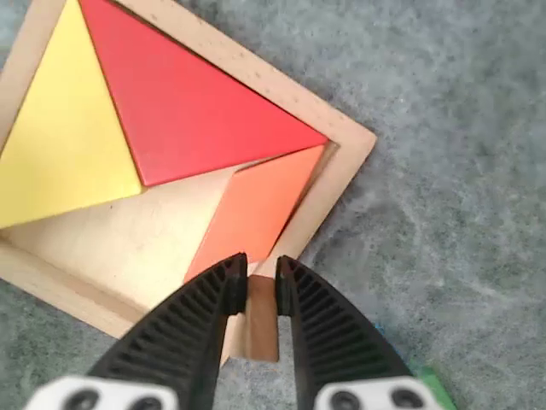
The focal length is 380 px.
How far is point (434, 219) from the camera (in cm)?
15.1
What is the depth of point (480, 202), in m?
0.150
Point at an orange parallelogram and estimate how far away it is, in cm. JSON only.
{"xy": [260, 206], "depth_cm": 14.1}
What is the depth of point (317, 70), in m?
0.140
